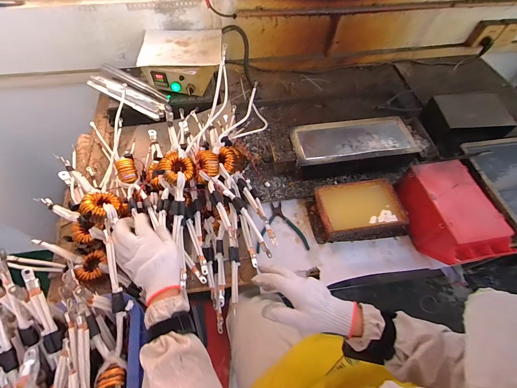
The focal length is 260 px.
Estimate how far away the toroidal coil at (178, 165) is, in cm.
60.7
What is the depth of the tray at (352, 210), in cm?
64.6
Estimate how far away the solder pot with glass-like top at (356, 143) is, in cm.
74.0
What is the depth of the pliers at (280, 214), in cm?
65.3
